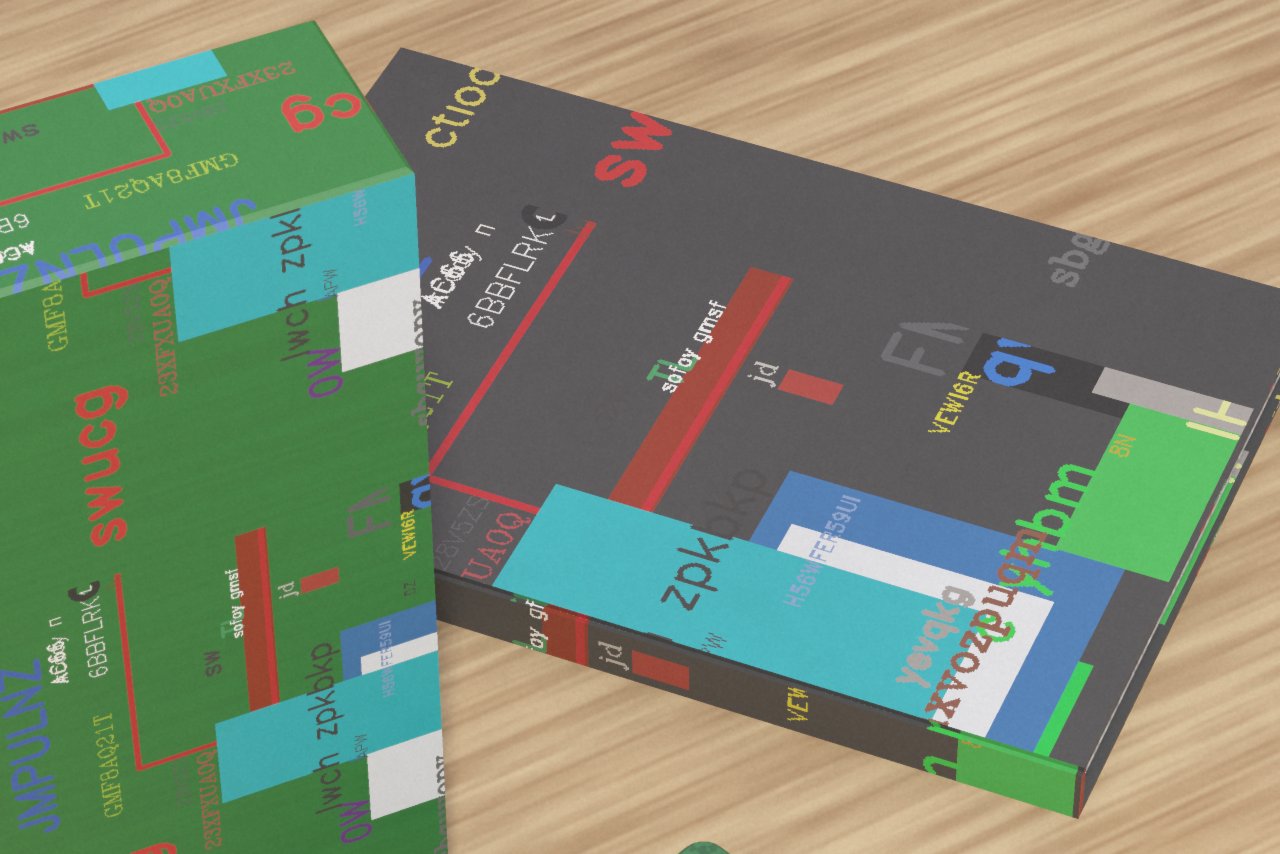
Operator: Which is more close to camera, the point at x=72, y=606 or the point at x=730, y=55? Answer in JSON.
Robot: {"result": "point at x=72, y=606"}
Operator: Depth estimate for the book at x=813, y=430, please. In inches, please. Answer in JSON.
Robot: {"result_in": 33.1}
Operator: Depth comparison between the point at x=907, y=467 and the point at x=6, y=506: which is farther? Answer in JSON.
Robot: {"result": "point at x=907, y=467"}
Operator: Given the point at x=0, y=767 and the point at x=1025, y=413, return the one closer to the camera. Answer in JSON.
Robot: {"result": "point at x=0, y=767"}
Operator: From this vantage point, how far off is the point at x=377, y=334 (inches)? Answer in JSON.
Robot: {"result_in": 26.2}
